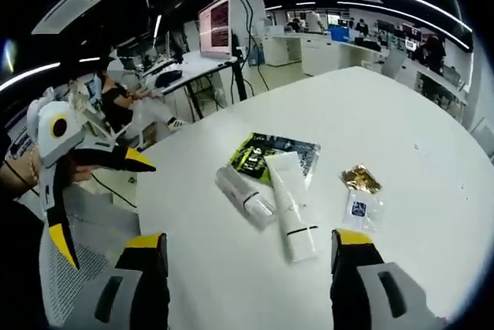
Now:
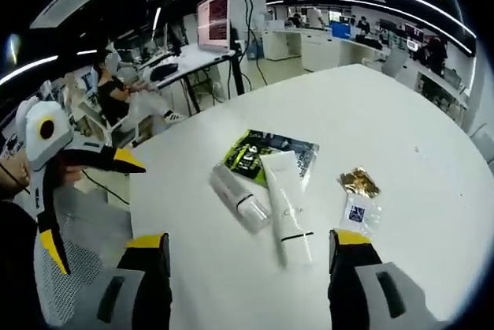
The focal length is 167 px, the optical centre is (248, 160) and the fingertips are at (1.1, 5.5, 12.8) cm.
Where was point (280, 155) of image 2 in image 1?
[283, 155]
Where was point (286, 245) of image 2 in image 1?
[291, 239]
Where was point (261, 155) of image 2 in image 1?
[265, 157]
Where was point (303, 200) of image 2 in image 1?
[307, 196]
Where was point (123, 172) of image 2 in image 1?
[133, 172]
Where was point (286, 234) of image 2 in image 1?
[291, 229]
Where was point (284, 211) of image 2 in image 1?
[289, 207]
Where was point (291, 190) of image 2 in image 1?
[294, 187]
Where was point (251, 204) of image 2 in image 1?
[258, 202]
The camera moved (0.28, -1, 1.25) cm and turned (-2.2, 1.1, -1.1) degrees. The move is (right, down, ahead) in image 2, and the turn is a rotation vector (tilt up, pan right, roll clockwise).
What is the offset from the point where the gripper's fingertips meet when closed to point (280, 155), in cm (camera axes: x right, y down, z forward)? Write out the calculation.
Match in image 1: (283, 155)
Lens distortion: small
Corrected for the turn = (283, 155) rotated by (2.2, -1.1, 1.1) degrees = (280, 149)
Shift in y = 149 - 155 = -6 px, too small to triangulate
Depth by eye ≈ 28.9 cm
Right of the camera = (x - centre x) · depth / focal length = (280 - 248) · 28.9 / 167 = 5.5 cm
Down from the camera = (y - centre y) · depth / focal length = (155 - 160) · 28.9 / 167 = -0.9 cm
Offset = (right, down, depth) - fingertips = (5.5, -0.9, 28.9) - (1.1, 5.5, 12.8) = (4.4, -6.4, 16.1) cm
Between the fingers? no
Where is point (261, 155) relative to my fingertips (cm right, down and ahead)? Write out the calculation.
Match in image 1: (265, 157)
Lens distortion: small
Corrected for the turn = (265, 157) rotated by (2.2, -1.1, 1.1) degrees = (262, 151)
Shift in y = 151 - 155 = -4 px, too small to triangulate
Depth by eye ≈ 29.7 cm
Right of the camera = (x - centre x) · depth / focal length = (261 - 248) · 29.7 / 167 = 2.3 cm
Down from the camera = (y - centre y) · depth / focal length = (155 - 160) · 29.7 / 167 = -0.9 cm
Offset = (right, down, depth) - fingertips = (2.3, -0.9, 29.7) - (1.1, 5.5, 12.8) = (1.2, -6.4, 16.9) cm
Between the fingers? no
